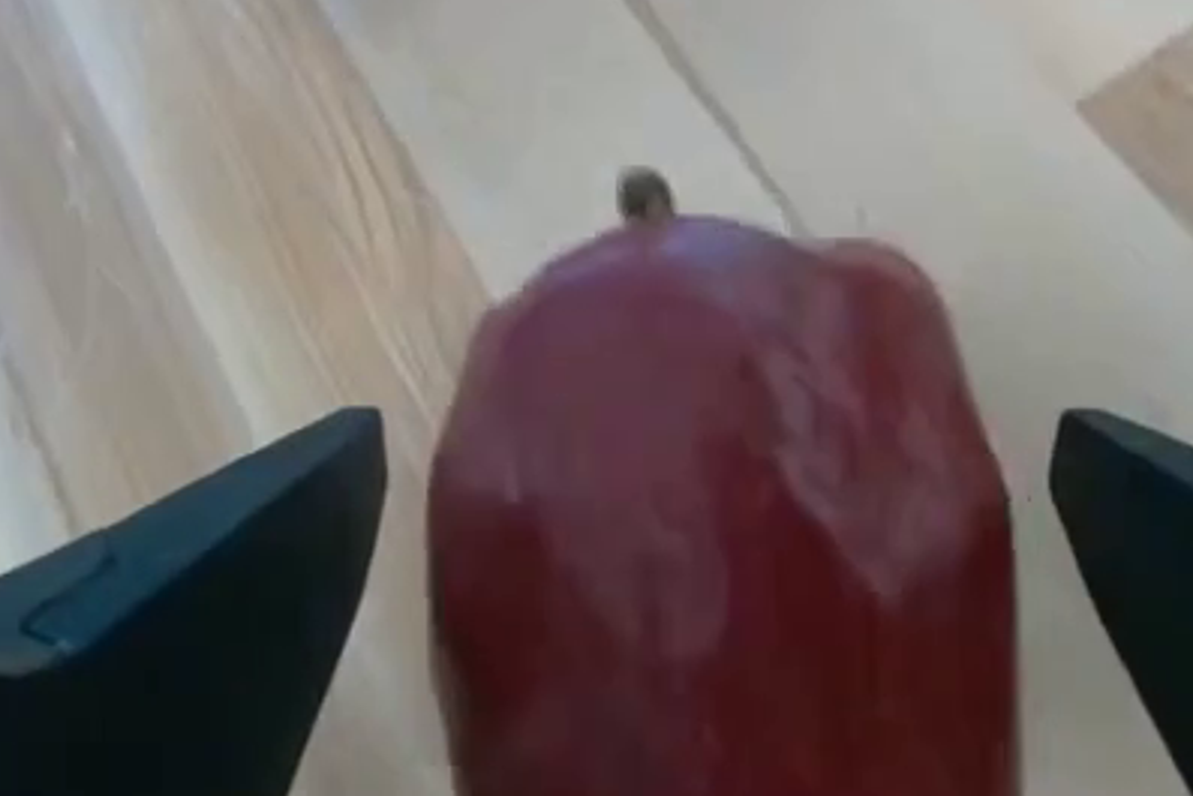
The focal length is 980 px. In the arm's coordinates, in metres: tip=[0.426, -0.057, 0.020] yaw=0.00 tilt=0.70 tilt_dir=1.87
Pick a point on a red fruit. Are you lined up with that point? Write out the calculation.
Red fruit: pixel (719, 509)
Going straight down, the gripper lands at: (739, 452)
Offset right in the picture ≈ 0.001 m
Offset up in the picture ≈ -0.008 m
Picture right, in the arm's axes = (cos(yaw), sin(yaw)) = (cos(0.00), sin(0.00)) = (1.000, 0.000)
Picture up, in the arm's axes = (-sin(yaw), cos(yaw)) = (0.000, 1.000)
Move = offset right · picture right + offset up · picture up = 0.001 · (1.000, 0.000) + (-0.008) · (0.000, 1.000) = (0.001, -0.008) m
Goal = tip + move = (0.426, -0.057) + (0.001, -0.008) = (0.427, -0.065) m
Distance to move = √(0.001² + (-0.008)²) = 0.008 m
Lined up (within 0.02 m)? 0.008 < 0.02, so yes
